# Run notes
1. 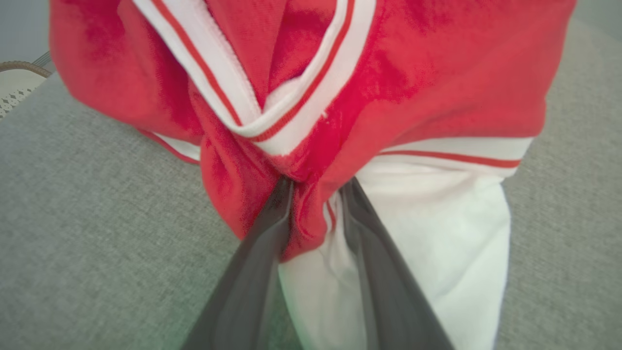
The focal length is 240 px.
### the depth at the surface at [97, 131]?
4.2 inches

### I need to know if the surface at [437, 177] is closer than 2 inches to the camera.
Nope

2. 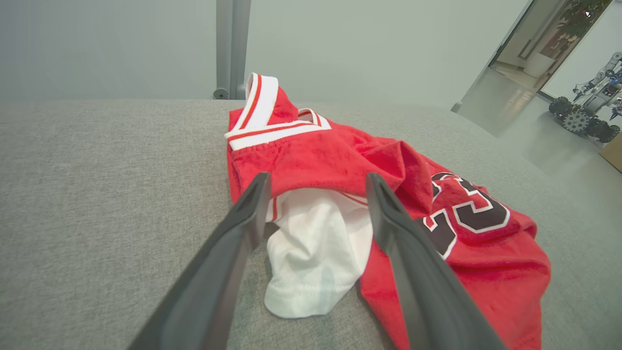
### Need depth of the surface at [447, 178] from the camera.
8.1 inches

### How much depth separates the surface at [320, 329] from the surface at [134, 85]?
14.7 inches

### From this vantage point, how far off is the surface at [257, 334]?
5.2 inches

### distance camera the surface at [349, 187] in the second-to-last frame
3.5 inches

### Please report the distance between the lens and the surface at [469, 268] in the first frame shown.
3.5 inches

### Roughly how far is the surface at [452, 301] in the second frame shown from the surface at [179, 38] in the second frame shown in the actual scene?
24.2 inches

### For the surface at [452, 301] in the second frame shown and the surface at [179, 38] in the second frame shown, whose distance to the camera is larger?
The surface at [179, 38] in the second frame shown

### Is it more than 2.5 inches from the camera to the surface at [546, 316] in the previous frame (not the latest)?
Yep

